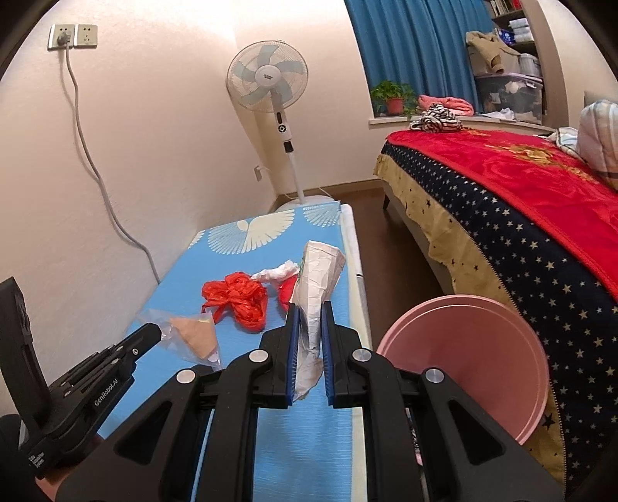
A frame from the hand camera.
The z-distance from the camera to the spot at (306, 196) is 1.6 m.
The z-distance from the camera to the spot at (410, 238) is 1.1 m.
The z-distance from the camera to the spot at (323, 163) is 1.5 m.
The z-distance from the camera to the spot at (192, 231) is 0.7 m.
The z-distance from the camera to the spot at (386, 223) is 1.2 m.
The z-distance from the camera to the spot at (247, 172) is 1.2 m.
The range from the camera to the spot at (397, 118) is 1.3 m.
